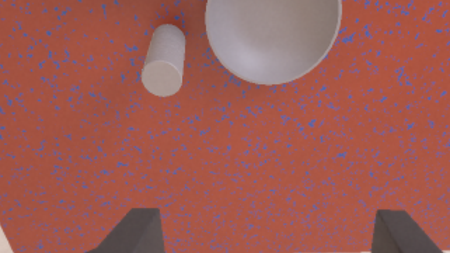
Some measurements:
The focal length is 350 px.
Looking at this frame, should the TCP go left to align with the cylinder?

Yes

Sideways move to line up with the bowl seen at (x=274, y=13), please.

0.2 in right

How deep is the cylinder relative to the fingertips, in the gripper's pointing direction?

7.7 in

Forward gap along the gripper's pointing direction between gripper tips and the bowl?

11.1 in

